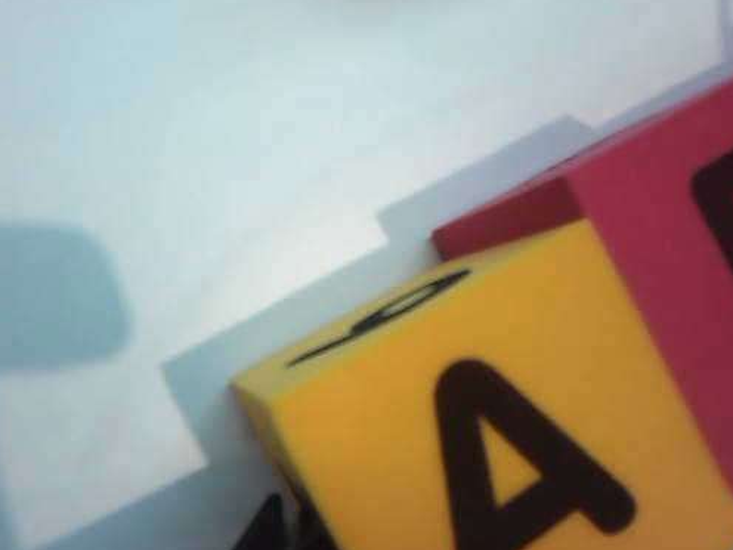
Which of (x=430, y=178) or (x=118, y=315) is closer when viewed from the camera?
(x=118, y=315)

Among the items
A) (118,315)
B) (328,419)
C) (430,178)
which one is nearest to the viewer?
(328,419)

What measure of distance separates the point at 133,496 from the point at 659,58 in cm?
15.1

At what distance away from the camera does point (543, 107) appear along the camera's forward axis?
0.152m

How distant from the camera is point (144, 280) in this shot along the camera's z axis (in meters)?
0.124

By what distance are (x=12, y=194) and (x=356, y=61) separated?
7.2 centimetres

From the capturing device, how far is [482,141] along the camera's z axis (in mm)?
147

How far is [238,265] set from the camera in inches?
5.10

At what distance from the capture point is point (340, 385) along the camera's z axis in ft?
0.263

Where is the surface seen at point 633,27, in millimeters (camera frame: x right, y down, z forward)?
(64, -60, 161)

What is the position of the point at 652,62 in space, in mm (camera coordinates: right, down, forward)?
(69, -51, 162)

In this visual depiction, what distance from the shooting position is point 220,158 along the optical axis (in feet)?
0.428

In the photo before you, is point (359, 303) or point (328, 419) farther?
point (359, 303)

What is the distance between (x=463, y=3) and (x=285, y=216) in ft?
0.210

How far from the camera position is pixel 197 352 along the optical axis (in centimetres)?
12.6

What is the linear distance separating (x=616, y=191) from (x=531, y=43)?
73 millimetres

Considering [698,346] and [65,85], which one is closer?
[698,346]

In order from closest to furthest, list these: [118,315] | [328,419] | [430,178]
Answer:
[328,419] < [118,315] < [430,178]

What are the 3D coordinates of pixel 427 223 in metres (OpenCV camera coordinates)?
(0.013, -0.011, 0.142)

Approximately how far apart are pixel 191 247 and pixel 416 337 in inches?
2.38

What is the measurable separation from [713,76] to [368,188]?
0.095 metres

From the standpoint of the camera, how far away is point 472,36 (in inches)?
5.86

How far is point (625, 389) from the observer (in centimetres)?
8.9
